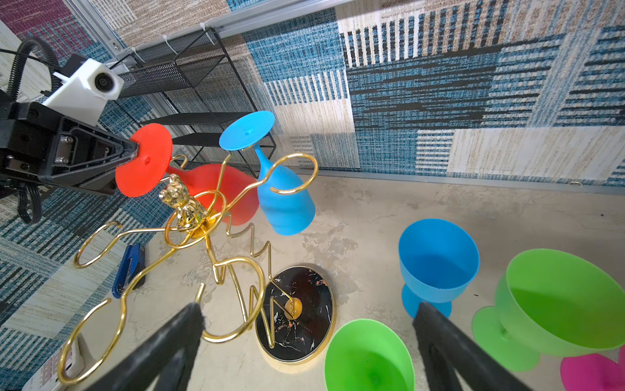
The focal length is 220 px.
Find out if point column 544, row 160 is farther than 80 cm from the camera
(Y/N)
N
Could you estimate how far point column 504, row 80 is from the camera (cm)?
37.0 cm
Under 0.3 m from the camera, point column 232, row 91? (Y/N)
N
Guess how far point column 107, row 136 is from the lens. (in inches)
9.4 in
